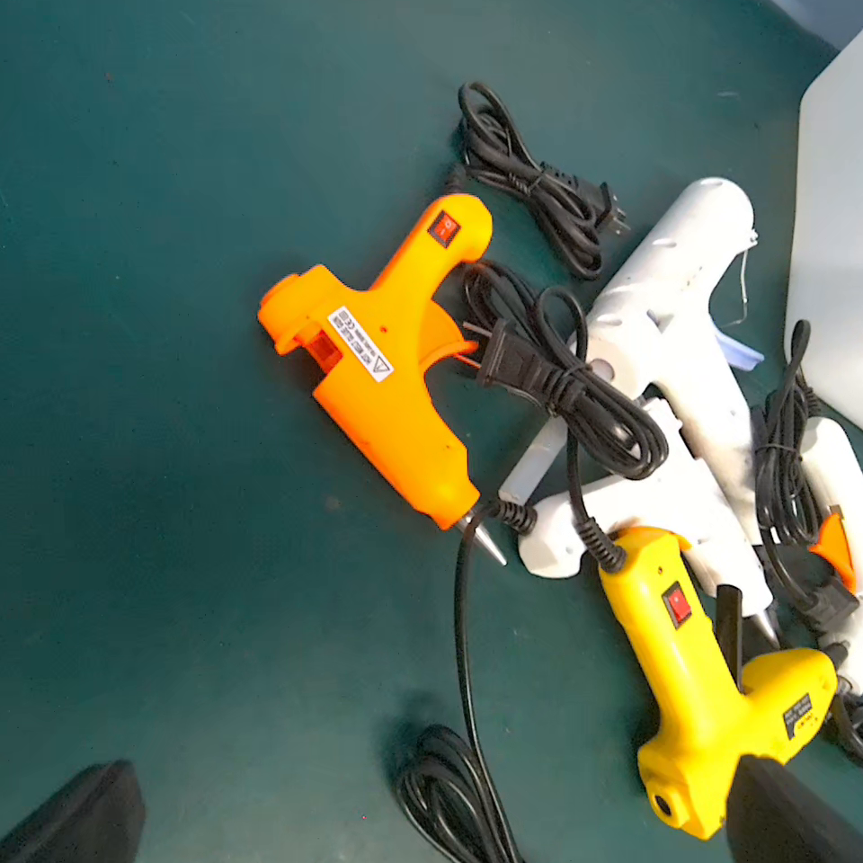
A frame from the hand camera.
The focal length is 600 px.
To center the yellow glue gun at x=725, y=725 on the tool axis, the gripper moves 10.7 cm to the right and 11.5 cm down.
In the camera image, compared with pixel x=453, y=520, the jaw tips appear lower.
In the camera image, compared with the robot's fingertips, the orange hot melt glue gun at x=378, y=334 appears higher.
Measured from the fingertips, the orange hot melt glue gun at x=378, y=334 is 13.9 cm away.
